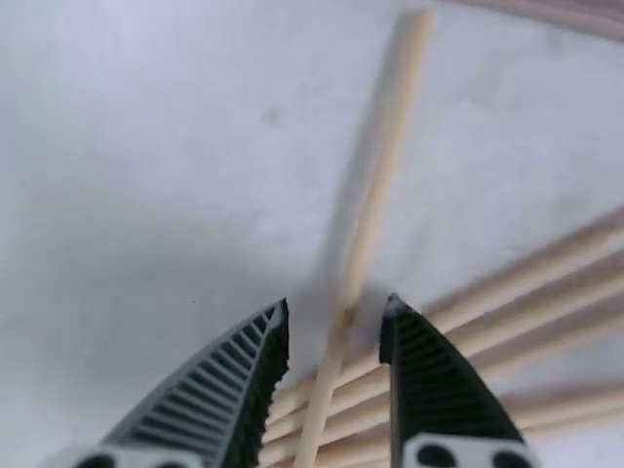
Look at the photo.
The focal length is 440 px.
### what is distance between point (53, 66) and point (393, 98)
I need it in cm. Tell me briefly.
The distance of point (53, 66) from point (393, 98) is about 9.4cm.

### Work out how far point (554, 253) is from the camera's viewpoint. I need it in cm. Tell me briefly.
Point (554, 253) has a depth from the camera of 12.6cm.

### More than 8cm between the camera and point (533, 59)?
yes

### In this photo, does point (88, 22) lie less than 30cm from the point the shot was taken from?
yes

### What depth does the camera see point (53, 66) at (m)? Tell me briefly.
In camera coordinates, point (53, 66) has a depth of 0.122m.

